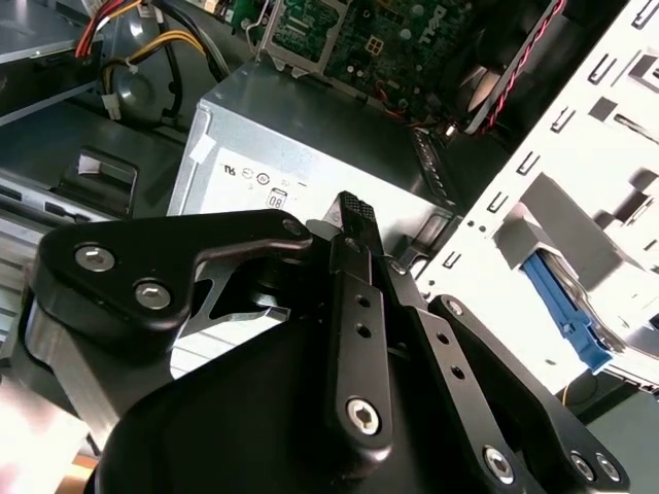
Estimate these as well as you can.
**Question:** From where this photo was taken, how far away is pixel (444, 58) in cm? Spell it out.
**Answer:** Thirty centimetres

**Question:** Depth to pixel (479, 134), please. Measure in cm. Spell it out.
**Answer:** Twenty centimetres

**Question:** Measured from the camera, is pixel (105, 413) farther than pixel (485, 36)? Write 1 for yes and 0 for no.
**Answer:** 0

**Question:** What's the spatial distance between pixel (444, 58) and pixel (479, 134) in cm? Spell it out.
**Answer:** Fourteen centimetres

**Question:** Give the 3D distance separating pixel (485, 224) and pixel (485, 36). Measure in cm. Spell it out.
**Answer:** Ten centimetres

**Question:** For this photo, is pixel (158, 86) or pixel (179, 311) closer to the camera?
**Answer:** Pixel (179, 311)

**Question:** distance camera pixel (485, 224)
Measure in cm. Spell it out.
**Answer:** Twenty centimetres

